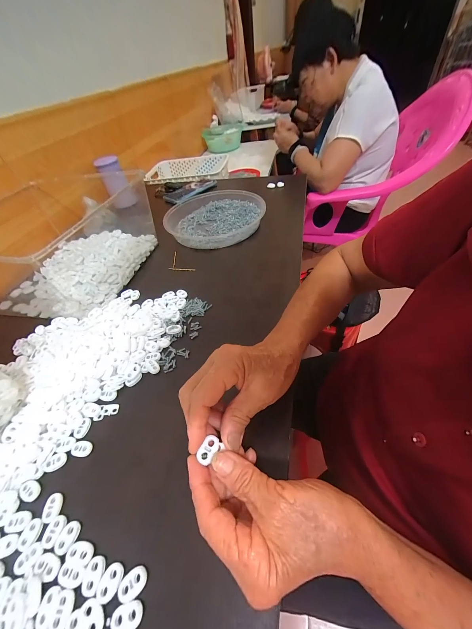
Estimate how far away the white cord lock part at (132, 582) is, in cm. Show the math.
Edges: (145, 568), (119, 601)
True size: about 3.4 cm
Size in pixels = sqrt((145 - 119)^2 + (601 - 568)^2) = 42 px
Focal length: about 240 px
Distance = focal length * true size / size in pixels = 240 * 3.4 / 42 = 19.4 cm
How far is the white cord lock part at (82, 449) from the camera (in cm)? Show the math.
Edges: (71, 449), (92, 449)
True size: about 2.4 cm
Size in pixels = 92 - 71 = 21 px
Distance = focal length * true size / size in pixels = 240 * 2.4 / 21 = 27.4 cm
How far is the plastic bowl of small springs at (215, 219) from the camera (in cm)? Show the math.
Edges: (163, 227), (266, 206)
True size: about 25.0 cm
Size in pixels = sqrt((266 - 163)^2 + (227 - 206)^2) = 105 px
Distance = focal length * true size / size in pixels = 240 * 25.0 / 105 = 57.1 cm
